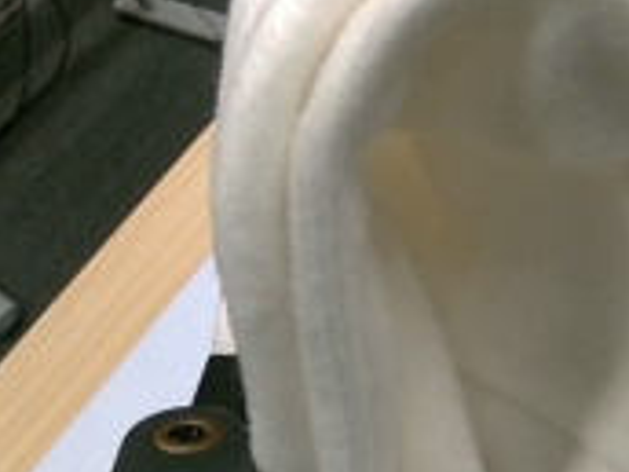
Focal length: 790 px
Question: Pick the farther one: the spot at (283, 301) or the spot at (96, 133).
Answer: the spot at (96, 133)

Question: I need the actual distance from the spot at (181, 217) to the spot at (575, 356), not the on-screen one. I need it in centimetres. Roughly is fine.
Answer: 43 cm

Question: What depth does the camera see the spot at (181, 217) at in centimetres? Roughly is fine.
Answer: 49 cm

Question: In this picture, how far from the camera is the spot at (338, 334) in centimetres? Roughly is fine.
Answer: 6 cm

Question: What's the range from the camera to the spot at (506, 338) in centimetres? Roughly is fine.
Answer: 8 cm

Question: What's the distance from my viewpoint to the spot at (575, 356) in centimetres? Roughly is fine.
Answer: 7 cm

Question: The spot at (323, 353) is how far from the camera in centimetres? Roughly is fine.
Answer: 6 cm

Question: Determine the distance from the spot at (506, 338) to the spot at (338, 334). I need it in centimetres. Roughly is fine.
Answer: 2 cm

